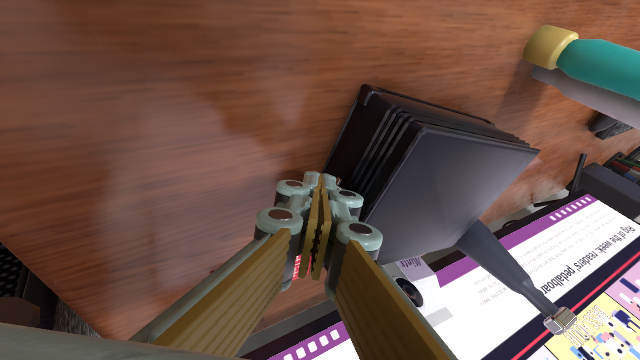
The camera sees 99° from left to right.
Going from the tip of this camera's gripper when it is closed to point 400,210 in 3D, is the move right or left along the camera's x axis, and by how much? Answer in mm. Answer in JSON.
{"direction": "right", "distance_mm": 70}

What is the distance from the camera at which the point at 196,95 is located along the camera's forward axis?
0.544 ft

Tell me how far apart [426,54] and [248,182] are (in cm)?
18.4

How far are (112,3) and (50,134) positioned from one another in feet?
0.25

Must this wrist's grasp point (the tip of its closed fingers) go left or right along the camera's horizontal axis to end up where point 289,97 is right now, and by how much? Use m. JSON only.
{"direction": "left", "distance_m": 0.019}

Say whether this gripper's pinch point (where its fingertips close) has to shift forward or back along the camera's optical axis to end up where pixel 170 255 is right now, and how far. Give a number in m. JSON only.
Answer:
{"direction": "forward", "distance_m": 0.041}

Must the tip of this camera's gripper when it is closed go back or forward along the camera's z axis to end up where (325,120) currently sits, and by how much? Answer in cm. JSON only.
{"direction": "forward", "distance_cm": 2.6}

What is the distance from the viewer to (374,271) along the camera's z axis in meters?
0.10

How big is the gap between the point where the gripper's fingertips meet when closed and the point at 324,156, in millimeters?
65

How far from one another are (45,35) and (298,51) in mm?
123

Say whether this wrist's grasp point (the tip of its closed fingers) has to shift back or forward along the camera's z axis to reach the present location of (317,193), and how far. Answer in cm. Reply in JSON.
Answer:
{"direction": "back", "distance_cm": 3.5}

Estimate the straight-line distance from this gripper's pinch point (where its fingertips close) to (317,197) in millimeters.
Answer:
42

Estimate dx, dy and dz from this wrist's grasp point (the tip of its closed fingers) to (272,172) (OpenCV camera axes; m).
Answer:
(-0.038, -0.022, 0.035)

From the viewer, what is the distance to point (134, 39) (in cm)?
13.6

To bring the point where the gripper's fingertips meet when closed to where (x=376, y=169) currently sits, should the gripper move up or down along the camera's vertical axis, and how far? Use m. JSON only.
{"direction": "up", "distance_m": 0.023}

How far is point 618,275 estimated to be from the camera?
0.50 meters

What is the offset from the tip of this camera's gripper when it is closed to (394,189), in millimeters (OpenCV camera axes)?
(57, -8, 3)

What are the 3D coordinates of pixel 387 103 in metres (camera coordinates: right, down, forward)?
(0.049, -0.056, 0.200)

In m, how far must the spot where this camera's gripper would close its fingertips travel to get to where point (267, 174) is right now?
0.06

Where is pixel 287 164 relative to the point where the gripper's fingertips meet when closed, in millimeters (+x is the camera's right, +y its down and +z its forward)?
(-26, -29, 37)
